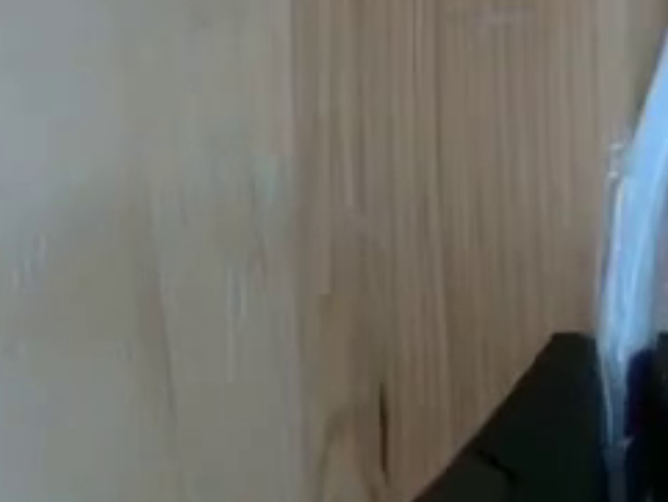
Input: Does the gap between the lens and pixel (314,84) exceed 2 inches?
a: No
b: Yes
Output: b
Input: So is pixel (541,350) further from the camera than 6 inches, would you say?
a: Yes
b: No
Output: b
Input: What depth does the camera see pixel (303,467) at?
a: 7 inches
b: 4 inches
c: 2 inches
Output: b
Input: depth from camera for pixel (70,406)
a: 4 inches
b: 7 inches
Output: a
Input: need distance pixel (189,9) to pixel (303,467)
a: 2 inches
b: 4 inches
Output: a
